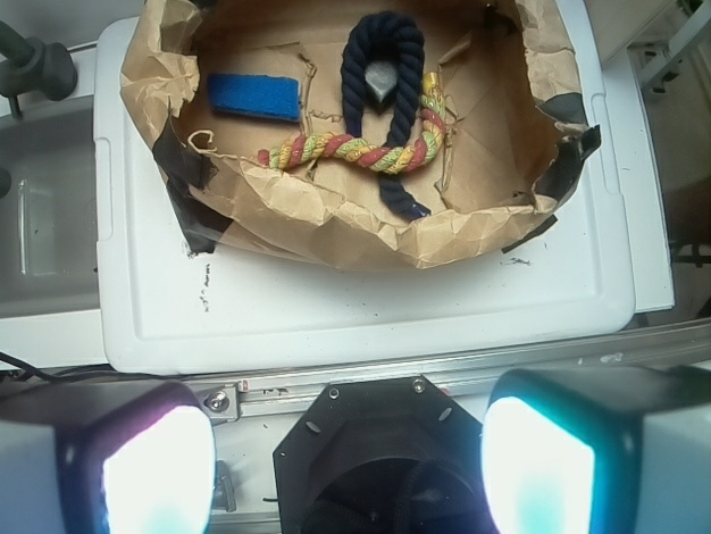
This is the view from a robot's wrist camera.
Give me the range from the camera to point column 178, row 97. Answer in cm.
I'd estimate 18.8 cm.
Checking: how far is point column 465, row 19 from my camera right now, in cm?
Maybe 29.4 cm.
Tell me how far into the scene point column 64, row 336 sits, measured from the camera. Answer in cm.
The depth is 28.9 cm.
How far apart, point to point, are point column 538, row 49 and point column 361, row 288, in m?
Close to 0.185 m.
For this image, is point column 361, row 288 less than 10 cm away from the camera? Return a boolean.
False
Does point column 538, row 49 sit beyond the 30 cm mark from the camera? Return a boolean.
False
